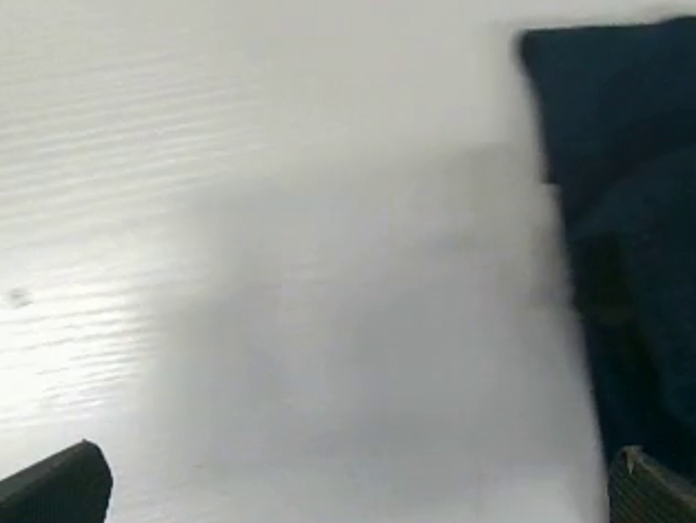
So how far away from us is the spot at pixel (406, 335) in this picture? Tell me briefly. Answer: Depth: 35.3 cm.
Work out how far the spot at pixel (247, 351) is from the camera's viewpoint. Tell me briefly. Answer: Looks like 34.5 cm.
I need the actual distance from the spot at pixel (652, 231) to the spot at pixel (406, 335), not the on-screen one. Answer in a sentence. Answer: It's about 10.4 cm.
